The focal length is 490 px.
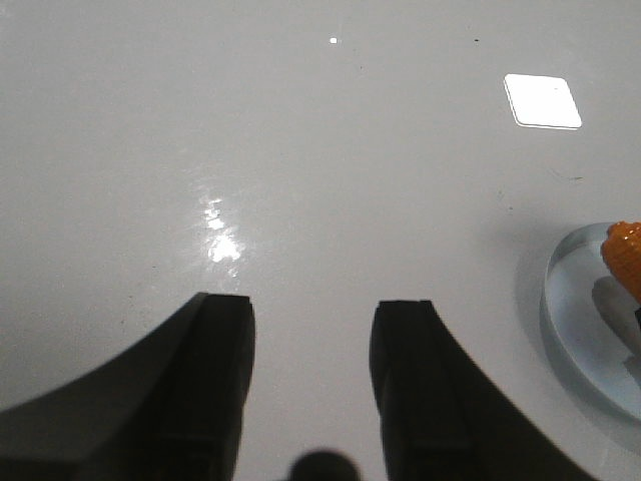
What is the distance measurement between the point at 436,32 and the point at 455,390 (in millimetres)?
604

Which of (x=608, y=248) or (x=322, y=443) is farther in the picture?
(x=608, y=248)

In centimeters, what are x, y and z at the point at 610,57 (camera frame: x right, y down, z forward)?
(36.9, -20.5, 63.1)

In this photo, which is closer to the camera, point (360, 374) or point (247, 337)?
point (247, 337)

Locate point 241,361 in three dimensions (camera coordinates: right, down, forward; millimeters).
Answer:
(-16, 28, 96)

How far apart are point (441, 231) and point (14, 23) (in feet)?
1.648

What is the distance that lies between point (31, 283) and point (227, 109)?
23.9 cm

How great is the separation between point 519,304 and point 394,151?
0.187 meters

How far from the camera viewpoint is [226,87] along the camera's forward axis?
52.0 centimetres

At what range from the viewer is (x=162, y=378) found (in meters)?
0.081

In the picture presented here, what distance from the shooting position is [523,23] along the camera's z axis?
2.127ft

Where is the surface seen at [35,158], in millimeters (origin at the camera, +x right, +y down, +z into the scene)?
(-255, -53, 442)

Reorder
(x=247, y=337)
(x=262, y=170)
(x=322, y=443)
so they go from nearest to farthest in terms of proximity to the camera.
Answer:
(x=247, y=337) < (x=322, y=443) < (x=262, y=170)

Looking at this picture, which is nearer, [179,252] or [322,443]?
[322,443]

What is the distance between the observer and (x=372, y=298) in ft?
1.335

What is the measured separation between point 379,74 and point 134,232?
0.319 m

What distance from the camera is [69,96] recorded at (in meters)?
0.488

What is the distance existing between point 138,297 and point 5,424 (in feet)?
1.095

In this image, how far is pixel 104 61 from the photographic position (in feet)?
1.703

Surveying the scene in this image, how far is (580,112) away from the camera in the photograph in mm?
566

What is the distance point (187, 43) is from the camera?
1.805ft

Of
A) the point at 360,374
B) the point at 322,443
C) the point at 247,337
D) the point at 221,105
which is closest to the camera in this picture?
the point at 247,337

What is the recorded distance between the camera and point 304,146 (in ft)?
1.601
